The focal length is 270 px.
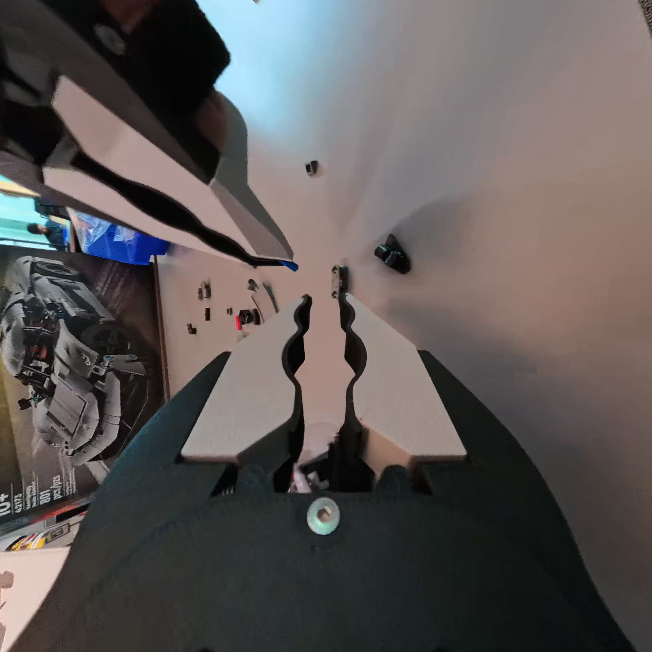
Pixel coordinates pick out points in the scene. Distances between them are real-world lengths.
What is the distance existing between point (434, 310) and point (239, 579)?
0.428 ft

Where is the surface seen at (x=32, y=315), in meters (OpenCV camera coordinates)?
(-0.432, -0.016, 0.403)

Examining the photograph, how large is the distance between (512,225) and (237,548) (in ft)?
0.469

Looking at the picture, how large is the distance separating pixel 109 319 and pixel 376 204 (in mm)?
504

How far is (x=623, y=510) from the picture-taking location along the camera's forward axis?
0.314ft

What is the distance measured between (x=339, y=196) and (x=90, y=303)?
1.576ft

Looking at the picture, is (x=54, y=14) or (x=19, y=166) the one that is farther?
(x=19, y=166)

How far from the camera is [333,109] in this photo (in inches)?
7.37

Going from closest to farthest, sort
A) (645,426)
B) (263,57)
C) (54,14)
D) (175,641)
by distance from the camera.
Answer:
(175,641), (54,14), (645,426), (263,57)

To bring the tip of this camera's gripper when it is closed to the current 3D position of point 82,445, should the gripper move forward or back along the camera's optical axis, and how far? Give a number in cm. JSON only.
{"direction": "forward", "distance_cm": 26.9}

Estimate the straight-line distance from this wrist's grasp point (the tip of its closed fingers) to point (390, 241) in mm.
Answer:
49

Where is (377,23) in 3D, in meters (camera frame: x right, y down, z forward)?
(0.030, -0.177, 0.161)

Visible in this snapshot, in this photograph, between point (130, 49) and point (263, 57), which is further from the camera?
point (263, 57)

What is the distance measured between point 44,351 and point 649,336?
0.614 metres

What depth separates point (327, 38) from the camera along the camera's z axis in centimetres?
18.9

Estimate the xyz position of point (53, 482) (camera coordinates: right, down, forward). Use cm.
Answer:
(-39.2, 22.5, 39.3)

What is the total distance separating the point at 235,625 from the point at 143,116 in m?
0.116

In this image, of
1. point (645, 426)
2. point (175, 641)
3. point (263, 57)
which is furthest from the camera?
point (263, 57)

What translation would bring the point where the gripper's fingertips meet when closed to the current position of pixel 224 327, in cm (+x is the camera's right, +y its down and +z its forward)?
(-11.7, 1.7, 16.5)

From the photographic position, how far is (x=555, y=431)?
109mm

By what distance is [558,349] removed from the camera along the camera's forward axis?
0.107 m

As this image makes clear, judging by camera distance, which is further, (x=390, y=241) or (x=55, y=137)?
(x=390, y=241)

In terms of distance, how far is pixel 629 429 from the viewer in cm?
9.4

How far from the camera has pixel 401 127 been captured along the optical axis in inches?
5.99

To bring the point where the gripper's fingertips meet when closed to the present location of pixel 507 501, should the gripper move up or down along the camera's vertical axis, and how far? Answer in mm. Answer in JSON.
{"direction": "down", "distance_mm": 50}

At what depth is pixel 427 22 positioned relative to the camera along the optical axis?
14.0cm

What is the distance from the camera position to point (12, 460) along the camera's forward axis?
0.370m
